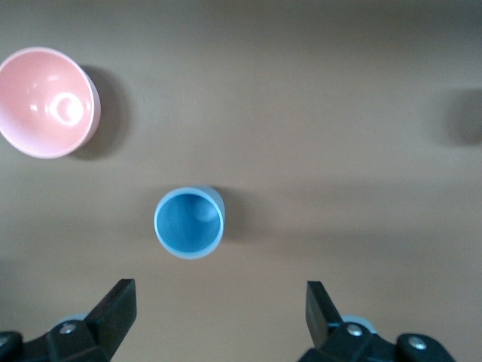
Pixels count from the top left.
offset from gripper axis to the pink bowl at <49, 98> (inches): 10.0 left, 5.8 up
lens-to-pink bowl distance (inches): 15.7
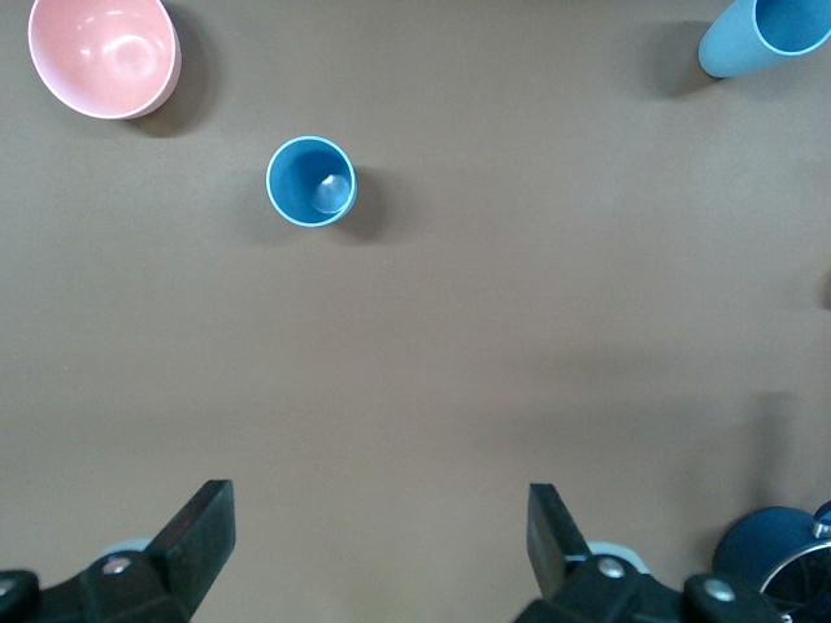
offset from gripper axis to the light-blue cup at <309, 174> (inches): 3.9 left, 6.4 up
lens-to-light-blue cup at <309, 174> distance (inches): 20.6
